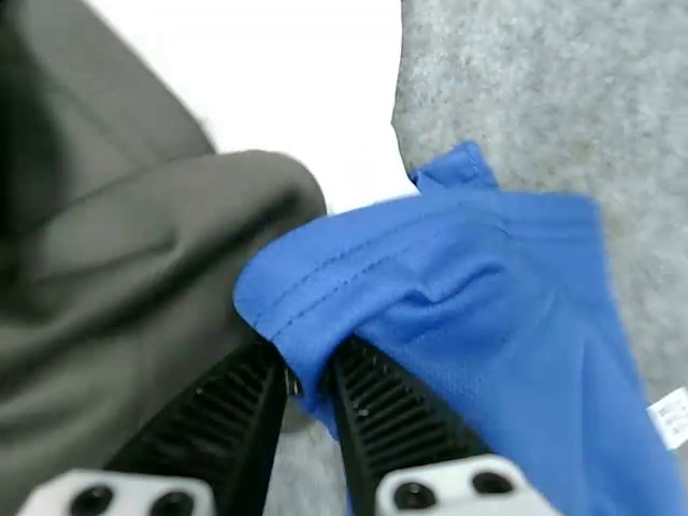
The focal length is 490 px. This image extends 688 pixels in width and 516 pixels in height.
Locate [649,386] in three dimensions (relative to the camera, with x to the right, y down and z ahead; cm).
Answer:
(13.9, 5.9, 21.4)

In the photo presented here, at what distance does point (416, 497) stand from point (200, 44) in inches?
5.67

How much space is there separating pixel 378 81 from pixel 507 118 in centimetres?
5.2

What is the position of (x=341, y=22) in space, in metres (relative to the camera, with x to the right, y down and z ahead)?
(0.003, -0.075, 0.161)

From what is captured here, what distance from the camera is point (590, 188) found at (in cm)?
19.2

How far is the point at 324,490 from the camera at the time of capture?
20.0 centimetres

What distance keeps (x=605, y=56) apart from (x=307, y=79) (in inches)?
4.35

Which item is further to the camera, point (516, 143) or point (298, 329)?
point (516, 143)

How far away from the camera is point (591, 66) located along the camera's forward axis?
0.591 ft

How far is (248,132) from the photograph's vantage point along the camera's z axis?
0.16 meters

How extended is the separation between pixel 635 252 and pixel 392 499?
7.02 inches

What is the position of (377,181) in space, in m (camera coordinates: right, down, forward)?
(0.016, -0.024, 0.167)

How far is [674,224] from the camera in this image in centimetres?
19.9

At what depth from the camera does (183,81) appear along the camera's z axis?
15.9cm

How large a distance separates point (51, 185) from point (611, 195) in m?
0.20

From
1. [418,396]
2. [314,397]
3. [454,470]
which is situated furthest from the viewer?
[314,397]

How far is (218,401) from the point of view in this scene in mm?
96

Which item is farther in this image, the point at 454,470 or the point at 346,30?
the point at 346,30

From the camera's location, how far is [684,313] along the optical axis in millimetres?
209

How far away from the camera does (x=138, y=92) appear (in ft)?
0.49

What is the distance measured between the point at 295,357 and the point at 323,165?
73 mm

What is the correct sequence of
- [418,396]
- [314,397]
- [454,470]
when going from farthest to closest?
1. [314,397]
2. [418,396]
3. [454,470]
